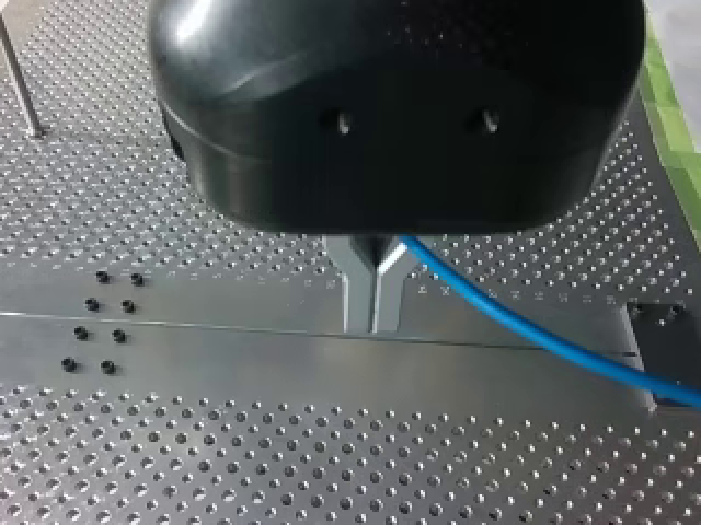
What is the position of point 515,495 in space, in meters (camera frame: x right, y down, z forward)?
(0.113, 0.160, 0.457)

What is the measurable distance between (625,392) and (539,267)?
134 mm

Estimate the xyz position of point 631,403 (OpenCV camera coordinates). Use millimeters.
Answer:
(213, 107, 513)

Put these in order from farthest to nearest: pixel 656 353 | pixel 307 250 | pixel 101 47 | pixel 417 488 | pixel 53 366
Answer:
pixel 101 47 → pixel 307 250 → pixel 656 353 → pixel 53 366 → pixel 417 488

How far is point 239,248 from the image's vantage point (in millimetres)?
599

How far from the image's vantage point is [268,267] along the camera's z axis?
23.08 inches

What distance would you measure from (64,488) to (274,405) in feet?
0.505

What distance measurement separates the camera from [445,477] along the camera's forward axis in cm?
46.3

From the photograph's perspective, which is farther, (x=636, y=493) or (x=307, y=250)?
(x=307, y=250)

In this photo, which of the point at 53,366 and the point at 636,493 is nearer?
the point at 636,493

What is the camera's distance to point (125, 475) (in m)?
0.453

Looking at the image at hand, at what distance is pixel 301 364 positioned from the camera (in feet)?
1.705

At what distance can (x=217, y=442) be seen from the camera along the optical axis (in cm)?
47.0

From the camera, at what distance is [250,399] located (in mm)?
496

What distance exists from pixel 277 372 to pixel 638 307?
30.8 centimetres

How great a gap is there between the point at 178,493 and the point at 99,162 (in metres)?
0.369

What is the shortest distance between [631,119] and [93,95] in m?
0.602

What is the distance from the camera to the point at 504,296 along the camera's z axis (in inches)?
22.79

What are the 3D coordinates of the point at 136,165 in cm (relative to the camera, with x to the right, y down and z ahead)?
(-21.6, -9.9, 67.0)

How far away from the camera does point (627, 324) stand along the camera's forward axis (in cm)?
56.3

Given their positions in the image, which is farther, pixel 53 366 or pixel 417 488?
pixel 53 366

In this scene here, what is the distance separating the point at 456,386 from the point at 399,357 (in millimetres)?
49

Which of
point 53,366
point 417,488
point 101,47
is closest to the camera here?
point 417,488
